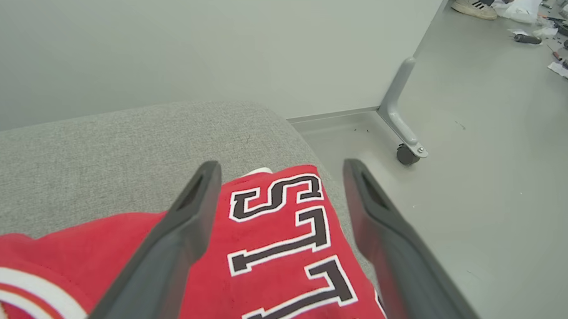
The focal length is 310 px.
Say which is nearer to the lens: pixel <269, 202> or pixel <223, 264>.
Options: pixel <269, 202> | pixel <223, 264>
pixel <223, 264>
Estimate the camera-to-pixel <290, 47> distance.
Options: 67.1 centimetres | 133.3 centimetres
67.1 centimetres
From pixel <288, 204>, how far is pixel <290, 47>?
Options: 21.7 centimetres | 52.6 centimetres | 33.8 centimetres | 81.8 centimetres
52.6 centimetres
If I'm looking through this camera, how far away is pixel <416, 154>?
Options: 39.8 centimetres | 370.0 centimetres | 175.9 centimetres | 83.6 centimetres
83.6 centimetres
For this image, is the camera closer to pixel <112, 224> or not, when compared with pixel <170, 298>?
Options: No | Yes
No
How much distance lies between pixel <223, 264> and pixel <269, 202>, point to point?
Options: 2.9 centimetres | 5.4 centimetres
5.4 centimetres
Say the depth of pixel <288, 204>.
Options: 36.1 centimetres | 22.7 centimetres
22.7 centimetres
